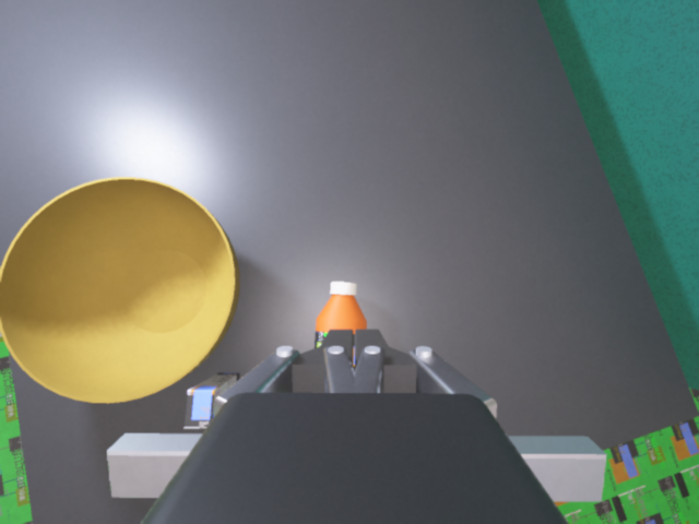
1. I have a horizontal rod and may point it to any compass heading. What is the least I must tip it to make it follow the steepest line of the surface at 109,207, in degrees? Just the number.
67
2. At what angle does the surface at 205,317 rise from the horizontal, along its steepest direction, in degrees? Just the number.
34
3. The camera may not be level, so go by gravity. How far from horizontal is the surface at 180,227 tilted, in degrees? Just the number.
42
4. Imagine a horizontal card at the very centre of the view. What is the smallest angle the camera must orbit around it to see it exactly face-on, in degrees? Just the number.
10
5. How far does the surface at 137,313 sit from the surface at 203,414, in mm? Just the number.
166
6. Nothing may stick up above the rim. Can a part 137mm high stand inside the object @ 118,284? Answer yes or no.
no
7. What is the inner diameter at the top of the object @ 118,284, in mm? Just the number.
204
